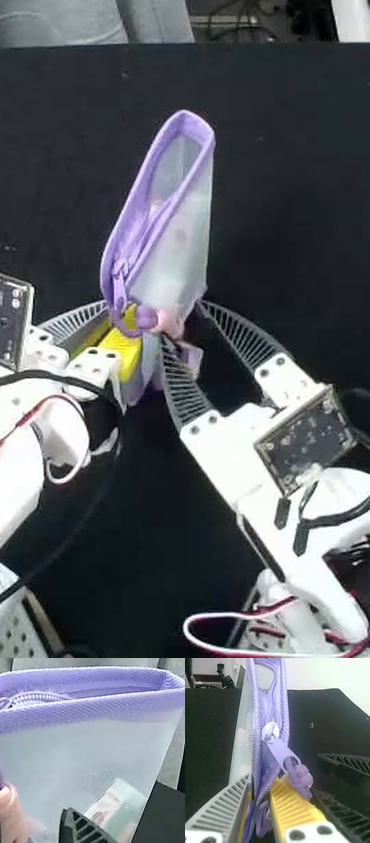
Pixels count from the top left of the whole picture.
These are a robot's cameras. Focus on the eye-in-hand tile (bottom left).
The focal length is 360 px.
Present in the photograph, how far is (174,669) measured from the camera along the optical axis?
2.069ft

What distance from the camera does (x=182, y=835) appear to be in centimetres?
40.5

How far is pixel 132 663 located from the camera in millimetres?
606

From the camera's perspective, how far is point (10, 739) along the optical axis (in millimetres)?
148

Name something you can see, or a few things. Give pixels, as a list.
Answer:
- pink cord [8,818]

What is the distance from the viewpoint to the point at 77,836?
114mm
